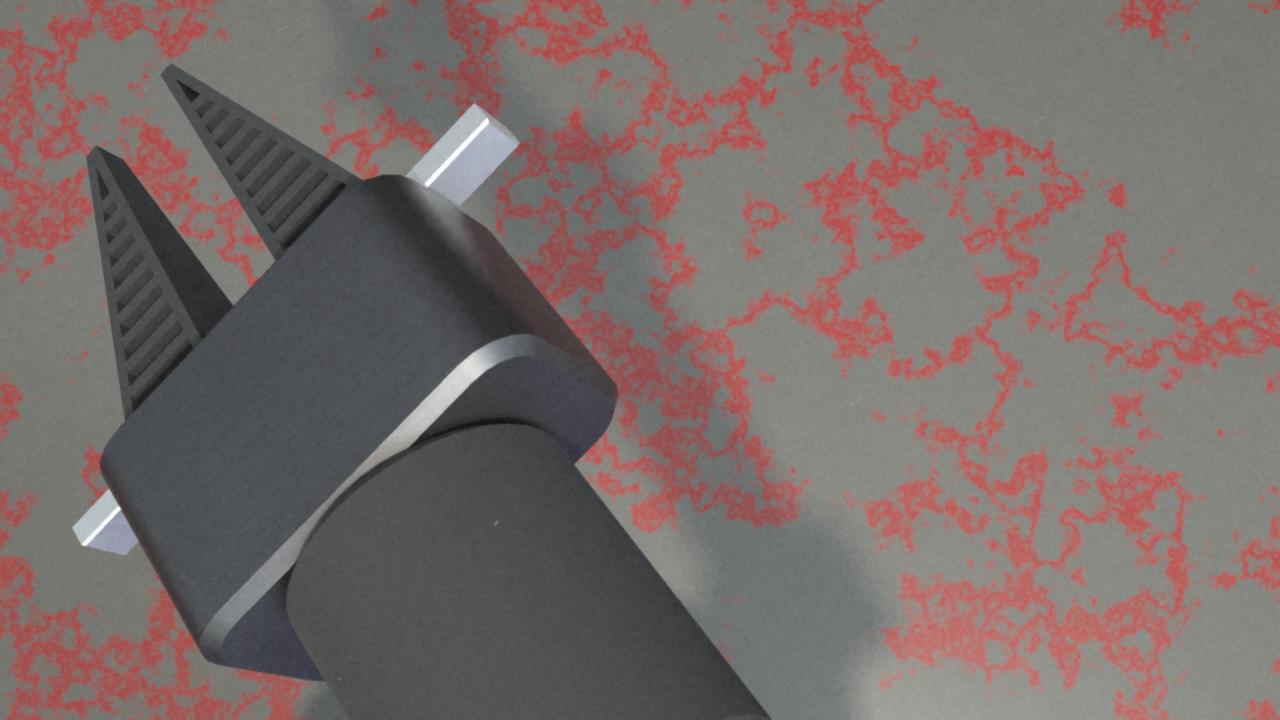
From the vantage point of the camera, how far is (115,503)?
0.330 meters

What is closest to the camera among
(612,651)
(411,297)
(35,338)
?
(612,651)

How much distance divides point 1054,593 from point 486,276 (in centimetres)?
126.9

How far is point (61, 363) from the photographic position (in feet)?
4.985

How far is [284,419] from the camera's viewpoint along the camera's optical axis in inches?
11.44

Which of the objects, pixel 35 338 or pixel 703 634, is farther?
pixel 35 338

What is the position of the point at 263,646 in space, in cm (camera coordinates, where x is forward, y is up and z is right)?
(29.7, -5.2, -6.9)

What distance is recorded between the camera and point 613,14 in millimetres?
1585

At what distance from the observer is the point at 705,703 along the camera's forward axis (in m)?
0.253

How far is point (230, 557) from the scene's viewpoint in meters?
0.287

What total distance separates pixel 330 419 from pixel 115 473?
51mm

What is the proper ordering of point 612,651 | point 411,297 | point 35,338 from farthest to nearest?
1. point 35,338
2. point 411,297
3. point 612,651

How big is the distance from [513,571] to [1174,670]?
1321mm

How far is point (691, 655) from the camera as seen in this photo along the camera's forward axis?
0.261m

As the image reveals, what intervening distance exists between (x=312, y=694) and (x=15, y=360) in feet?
1.386

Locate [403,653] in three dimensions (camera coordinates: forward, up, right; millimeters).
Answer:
(261, -47, -38)

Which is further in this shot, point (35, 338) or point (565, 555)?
point (35, 338)

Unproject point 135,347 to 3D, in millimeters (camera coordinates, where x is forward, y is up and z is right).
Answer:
(336, 3, -104)

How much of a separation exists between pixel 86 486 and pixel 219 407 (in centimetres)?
127.9

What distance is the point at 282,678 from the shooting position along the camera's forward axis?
4.796ft

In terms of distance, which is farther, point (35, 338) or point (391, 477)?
point (35, 338)

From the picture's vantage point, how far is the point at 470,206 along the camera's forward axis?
1.547m

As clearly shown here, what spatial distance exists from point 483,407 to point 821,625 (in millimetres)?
1222
